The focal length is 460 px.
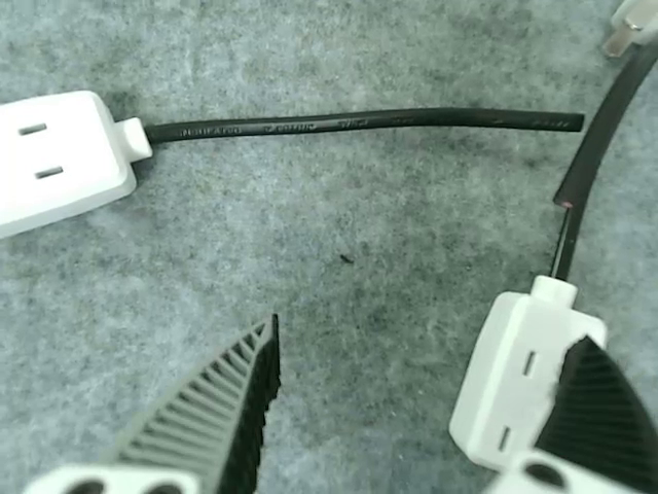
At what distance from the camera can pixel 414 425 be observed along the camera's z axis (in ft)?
0.482

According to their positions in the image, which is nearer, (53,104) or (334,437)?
(53,104)

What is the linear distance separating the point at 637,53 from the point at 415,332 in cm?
10.8

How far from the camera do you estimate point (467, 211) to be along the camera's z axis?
15.1 centimetres

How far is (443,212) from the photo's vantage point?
0.150 meters

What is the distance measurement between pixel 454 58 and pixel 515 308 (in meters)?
0.082

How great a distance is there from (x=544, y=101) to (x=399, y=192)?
57mm

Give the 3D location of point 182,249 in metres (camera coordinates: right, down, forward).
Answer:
(-0.045, 0.001, 0.144)

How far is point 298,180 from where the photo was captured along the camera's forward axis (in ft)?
0.483

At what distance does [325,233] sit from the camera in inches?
5.79

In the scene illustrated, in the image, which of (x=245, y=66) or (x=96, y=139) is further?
(x=245, y=66)

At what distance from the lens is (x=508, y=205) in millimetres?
152

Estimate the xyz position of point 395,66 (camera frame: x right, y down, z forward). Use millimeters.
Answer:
(22, -58, 151)

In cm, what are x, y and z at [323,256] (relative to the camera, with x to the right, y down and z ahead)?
(-0.1, 0.3, 14.7)

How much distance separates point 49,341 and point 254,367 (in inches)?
3.21

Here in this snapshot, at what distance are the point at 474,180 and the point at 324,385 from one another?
8.1 cm

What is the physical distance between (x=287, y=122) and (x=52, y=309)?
0.091 meters

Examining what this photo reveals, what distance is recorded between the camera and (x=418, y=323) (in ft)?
0.486

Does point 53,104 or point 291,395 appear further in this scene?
point 291,395

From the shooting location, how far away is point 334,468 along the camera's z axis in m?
0.144

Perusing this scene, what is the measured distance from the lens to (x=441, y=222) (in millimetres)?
150
